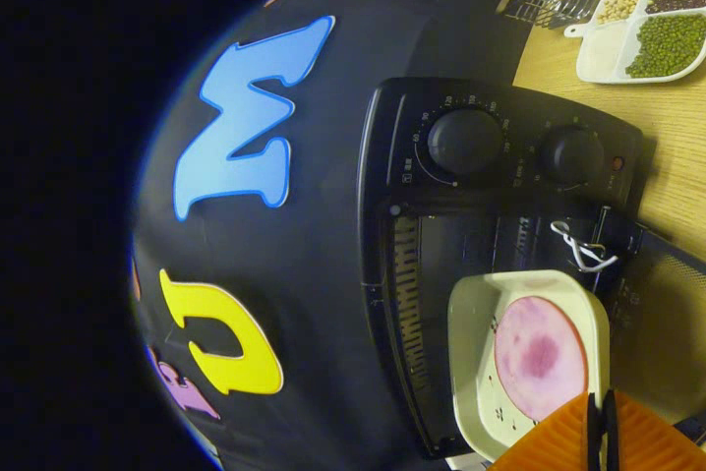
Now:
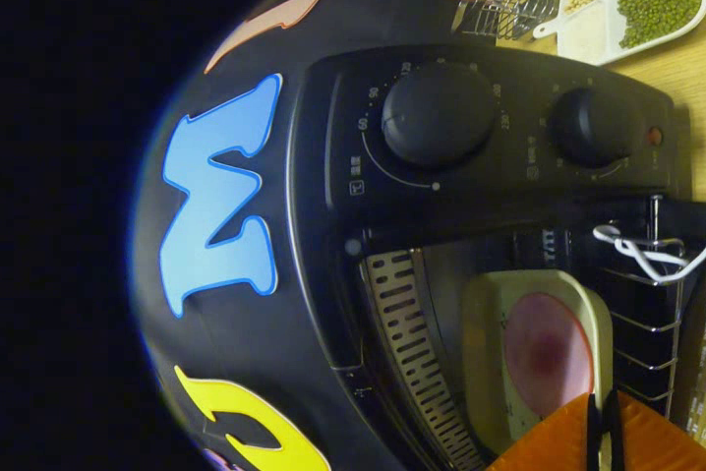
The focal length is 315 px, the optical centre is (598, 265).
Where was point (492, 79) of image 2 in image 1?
[504, 115]
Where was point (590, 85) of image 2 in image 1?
[575, 122]
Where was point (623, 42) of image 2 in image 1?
[629, 68]
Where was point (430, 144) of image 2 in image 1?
[457, 163]
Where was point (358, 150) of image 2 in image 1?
[411, 154]
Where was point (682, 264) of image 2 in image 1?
[599, 262]
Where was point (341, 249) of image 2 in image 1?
[387, 209]
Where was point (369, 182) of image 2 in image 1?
[414, 175]
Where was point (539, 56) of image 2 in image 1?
[542, 95]
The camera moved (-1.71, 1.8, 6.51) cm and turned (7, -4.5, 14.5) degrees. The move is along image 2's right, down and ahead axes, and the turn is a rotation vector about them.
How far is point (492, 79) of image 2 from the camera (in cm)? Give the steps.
In image 1: (504, 115)
Lens distortion: too large to triangulate
Depth by eye ~ 8.8 cm
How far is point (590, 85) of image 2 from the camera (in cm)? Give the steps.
In image 1: (575, 122)
Lens distortion: too large to triangulate
Depth by eye ~ 11.5 cm
